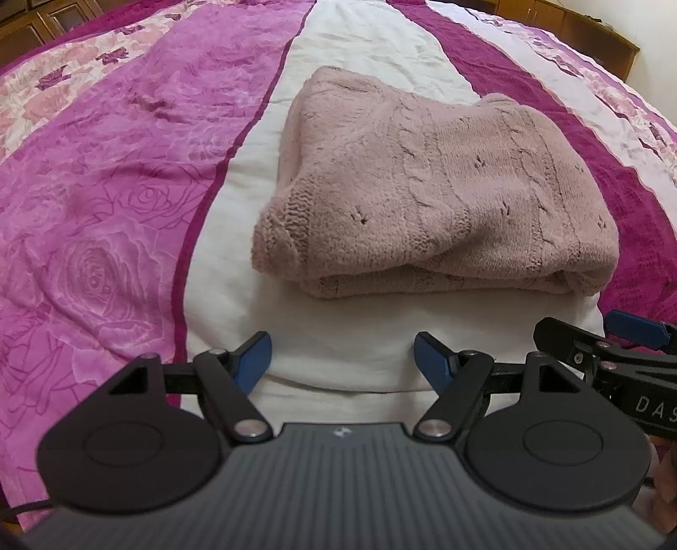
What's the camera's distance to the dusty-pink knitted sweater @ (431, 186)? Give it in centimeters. 15.4 centimeters
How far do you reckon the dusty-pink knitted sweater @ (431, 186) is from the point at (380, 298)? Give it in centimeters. 6.4 centimeters
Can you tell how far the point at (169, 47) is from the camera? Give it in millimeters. 425 millimeters
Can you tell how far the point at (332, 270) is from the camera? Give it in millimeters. 134 millimeters
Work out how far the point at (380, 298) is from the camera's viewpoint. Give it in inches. 6.5 inches
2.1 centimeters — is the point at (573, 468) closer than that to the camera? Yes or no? no
